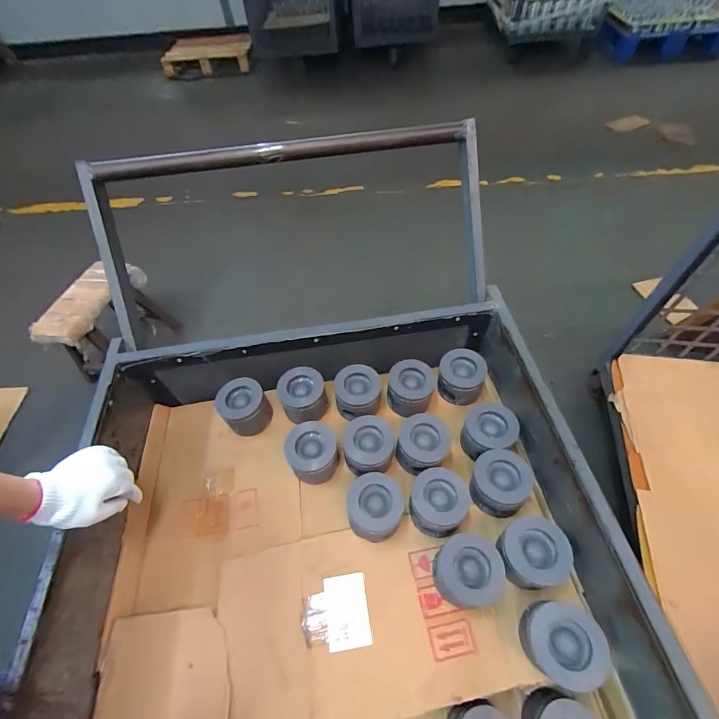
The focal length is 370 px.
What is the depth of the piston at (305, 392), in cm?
71.2
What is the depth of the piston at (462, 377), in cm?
73.4
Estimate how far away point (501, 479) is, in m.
0.570
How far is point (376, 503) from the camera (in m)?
0.555
